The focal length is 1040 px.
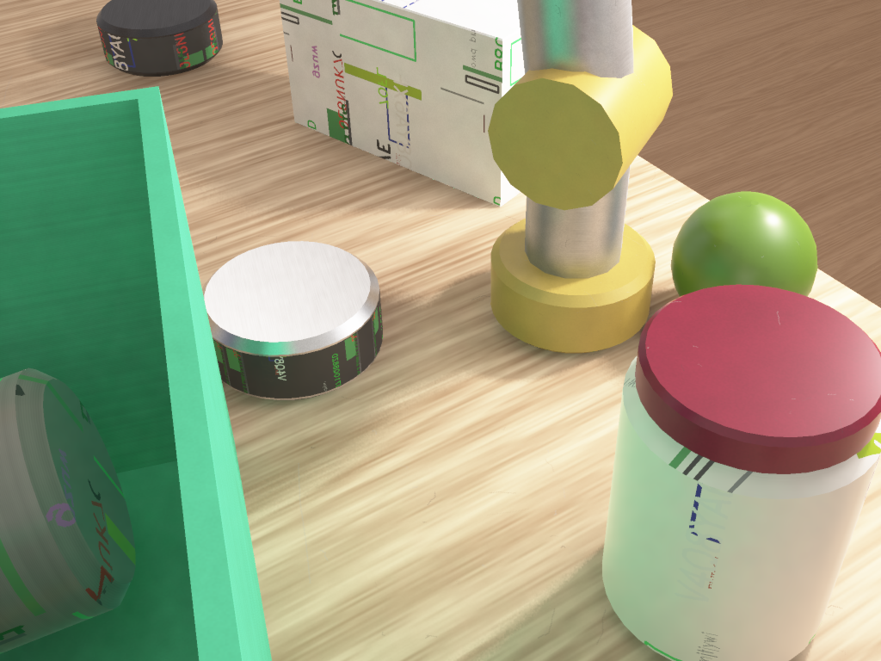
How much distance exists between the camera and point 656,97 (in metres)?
0.449

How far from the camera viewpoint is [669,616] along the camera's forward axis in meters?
0.350

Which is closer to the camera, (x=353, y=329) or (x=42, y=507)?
(x=42, y=507)

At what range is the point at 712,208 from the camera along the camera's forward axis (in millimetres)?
480

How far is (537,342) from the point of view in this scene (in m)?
0.495

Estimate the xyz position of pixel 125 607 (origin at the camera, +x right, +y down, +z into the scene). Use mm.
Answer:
(-118, 103, 390)

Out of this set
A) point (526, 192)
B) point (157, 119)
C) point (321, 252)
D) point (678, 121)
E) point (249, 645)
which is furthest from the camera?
point (678, 121)

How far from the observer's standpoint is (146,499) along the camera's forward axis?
43.0cm

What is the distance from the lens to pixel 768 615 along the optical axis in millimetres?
338

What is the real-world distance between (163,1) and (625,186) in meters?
0.438

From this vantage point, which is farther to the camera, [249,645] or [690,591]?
[690,591]

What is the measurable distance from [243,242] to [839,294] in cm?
31.6

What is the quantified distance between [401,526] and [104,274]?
15.1 centimetres

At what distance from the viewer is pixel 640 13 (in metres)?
3.078

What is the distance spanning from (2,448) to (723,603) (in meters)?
0.228

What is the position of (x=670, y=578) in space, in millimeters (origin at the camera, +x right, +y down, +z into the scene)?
(75, 81, 339)

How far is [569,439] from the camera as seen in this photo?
0.455 metres
